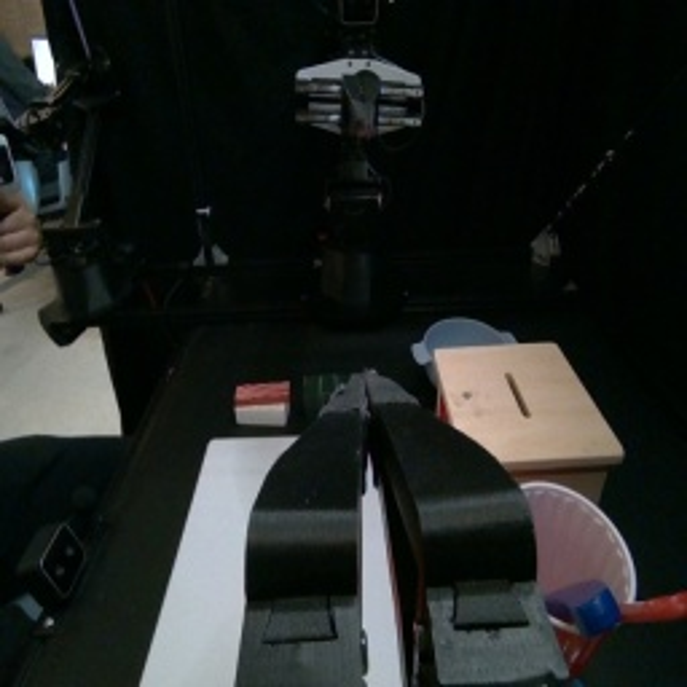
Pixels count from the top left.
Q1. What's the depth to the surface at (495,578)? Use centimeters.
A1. around 7.2 centimeters

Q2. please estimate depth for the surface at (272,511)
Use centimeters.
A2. around 7.5 centimeters

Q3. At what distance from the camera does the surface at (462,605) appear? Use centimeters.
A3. around 7.0 centimeters

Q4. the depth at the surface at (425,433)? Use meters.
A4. around 0.097 meters

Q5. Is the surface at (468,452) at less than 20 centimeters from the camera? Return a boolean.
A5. true

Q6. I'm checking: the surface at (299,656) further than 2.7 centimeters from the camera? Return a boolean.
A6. true

